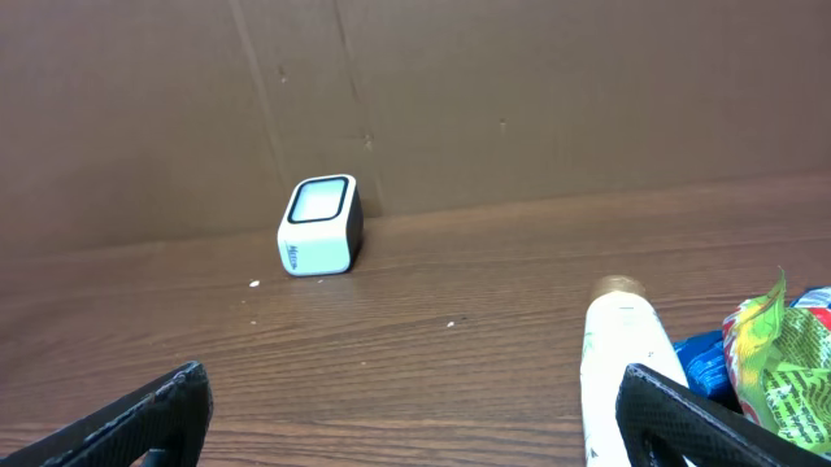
For alignment with the green packet, the direction of travel is right.
Depth-wise, along the approach, the green packet lies in front of the fingers by 11.2 cm.
